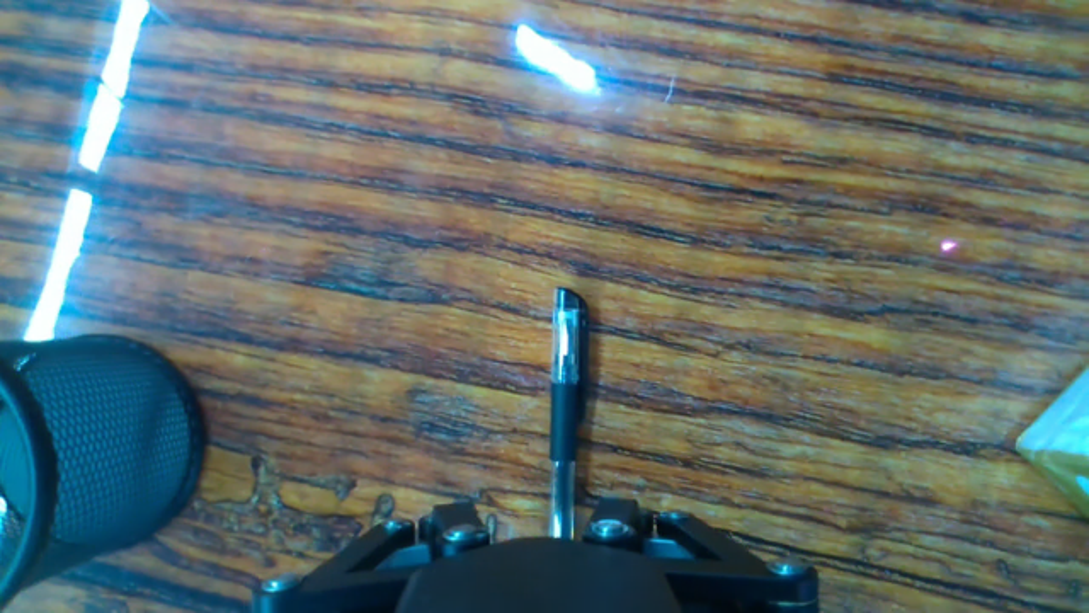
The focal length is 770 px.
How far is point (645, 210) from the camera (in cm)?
29.9
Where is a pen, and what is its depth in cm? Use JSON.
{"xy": [565, 401], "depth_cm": 28.8}
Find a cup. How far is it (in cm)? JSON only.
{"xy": [85, 446], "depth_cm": 23.8}
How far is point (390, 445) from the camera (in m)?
0.297
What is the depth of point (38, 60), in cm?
31.0
